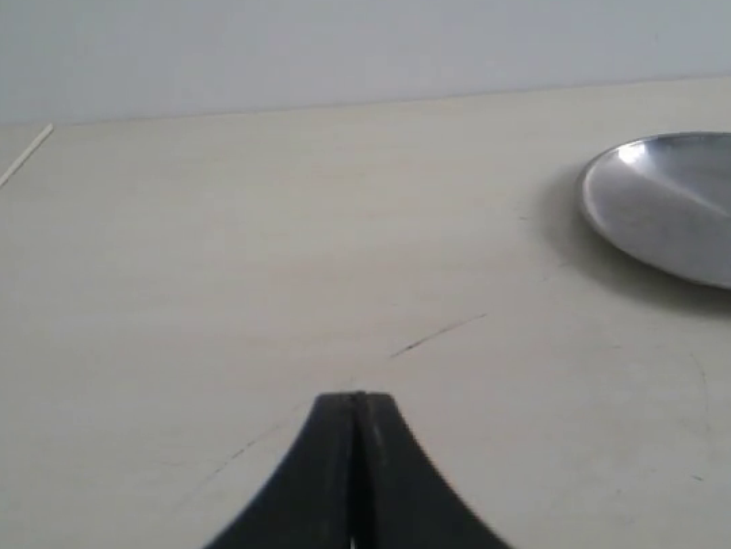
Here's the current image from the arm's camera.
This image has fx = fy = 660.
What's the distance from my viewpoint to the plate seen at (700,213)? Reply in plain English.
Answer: Somewhere near 46.0 centimetres.
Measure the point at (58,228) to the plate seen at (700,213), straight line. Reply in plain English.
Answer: Straight line: 47.2 centimetres.
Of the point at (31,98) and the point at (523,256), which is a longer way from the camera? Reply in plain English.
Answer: Looks like the point at (31,98).
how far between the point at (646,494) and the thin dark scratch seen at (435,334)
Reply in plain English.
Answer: Roughly 13.7 centimetres.
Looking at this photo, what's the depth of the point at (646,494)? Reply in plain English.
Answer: Looks like 29.4 centimetres.
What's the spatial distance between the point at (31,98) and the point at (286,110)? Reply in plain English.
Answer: They're about 25.7 centimetres apart.
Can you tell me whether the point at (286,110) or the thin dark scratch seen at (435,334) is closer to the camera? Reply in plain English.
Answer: The thin dark scratch seen at (435,334) is the nearer one.
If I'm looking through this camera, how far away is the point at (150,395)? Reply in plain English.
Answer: Around 36.9 centimetres.
